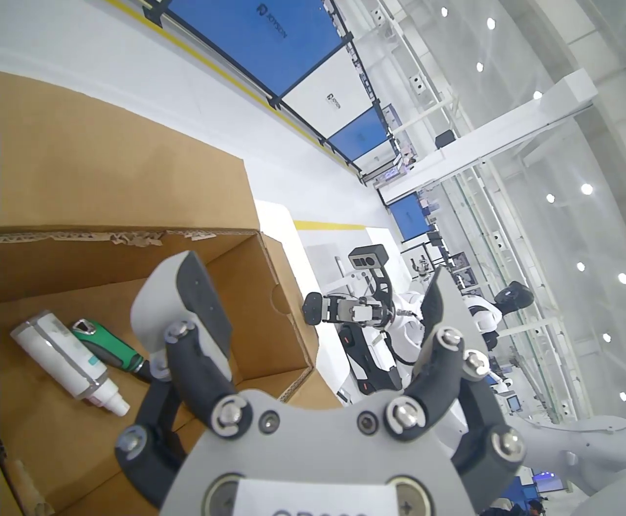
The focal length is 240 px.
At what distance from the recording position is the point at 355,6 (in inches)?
164.41

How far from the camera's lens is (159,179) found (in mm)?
234

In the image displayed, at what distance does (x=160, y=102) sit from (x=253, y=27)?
125.6cm

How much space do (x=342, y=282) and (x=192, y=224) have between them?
1630 mm

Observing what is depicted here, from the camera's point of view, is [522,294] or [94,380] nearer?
[94,380]

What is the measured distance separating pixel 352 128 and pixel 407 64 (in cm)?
258.7

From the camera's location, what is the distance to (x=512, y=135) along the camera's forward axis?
3.90 meters

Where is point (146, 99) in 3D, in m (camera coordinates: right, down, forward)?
(-0.991, -0.914, 1.270)

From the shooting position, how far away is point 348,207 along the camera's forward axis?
159.21 inches

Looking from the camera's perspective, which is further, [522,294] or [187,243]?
[522,294]

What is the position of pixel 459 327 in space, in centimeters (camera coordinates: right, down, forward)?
(5.2, 2.6, 8.5)

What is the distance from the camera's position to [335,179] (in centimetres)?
401.6

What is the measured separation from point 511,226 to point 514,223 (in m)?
0.10

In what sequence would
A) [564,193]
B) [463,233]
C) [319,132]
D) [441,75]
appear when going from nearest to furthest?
1. [319,132]
2. [564,193]
3. [441,75]
4. [463,233]

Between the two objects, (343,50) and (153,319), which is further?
(343,50)

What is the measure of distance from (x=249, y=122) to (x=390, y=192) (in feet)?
14.82

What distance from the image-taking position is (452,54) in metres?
4.75

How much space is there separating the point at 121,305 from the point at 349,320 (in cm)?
34.1

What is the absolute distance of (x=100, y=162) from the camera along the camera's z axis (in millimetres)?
190

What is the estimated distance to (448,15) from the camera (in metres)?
4.27

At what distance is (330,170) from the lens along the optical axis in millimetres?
3958

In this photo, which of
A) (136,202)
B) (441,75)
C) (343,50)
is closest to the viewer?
(136,202)

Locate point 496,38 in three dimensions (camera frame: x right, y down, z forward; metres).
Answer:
(3.225, -4.021, 3.795)
